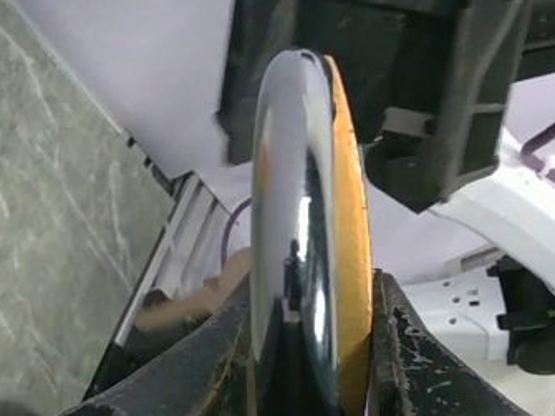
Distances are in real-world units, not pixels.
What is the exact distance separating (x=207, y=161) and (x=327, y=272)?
0.78 m

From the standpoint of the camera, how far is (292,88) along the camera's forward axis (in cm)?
10.6

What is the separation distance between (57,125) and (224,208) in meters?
0.26

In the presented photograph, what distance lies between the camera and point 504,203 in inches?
16.79

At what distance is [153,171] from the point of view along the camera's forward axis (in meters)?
0.83

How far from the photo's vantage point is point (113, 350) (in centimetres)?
66.3

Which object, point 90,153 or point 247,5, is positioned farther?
point 90,153

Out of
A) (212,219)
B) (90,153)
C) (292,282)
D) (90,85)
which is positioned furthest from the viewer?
(212,219)

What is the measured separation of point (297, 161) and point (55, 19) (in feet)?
2.40

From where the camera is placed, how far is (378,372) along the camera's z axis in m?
0.09

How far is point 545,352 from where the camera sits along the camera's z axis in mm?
522

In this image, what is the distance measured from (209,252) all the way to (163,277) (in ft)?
0.33

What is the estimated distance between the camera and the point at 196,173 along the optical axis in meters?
0.88

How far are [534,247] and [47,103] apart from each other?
0.48 m

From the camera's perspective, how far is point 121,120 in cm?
83.4

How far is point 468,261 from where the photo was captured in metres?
0.93

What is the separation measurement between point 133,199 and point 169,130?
11.4 centimetres

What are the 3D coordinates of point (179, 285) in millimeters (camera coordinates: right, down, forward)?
(-101, 82, 775)

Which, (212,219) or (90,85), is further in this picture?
(212,219)

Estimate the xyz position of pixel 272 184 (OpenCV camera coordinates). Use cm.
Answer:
(0.0, -0.3, 10.2)

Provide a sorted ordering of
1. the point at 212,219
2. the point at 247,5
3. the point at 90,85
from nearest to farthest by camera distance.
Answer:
the point at 247,5, the point at 90,85, the point at 212,219

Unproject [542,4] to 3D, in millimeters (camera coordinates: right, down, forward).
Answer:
(120, -92, 311)
